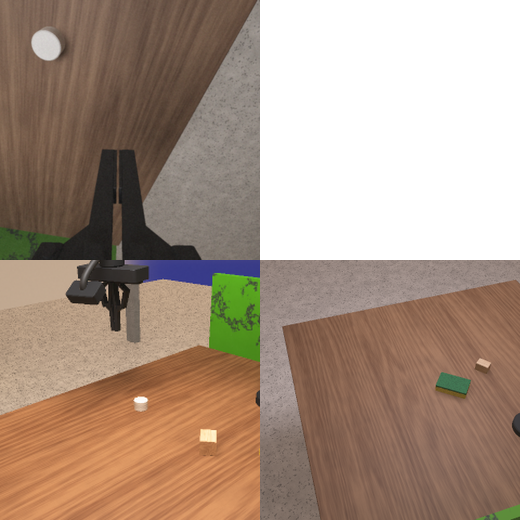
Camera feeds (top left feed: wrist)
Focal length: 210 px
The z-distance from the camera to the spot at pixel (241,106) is 117.3 cm.
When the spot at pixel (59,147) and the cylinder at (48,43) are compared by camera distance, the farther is the spot at pixel (59,147).
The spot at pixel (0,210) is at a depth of 40.7 cm.
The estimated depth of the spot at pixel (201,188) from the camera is 156.4 cm.
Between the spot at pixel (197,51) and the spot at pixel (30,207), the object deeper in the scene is the spot at pixel (30,207).
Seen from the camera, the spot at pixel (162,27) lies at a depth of 22.3 cm.
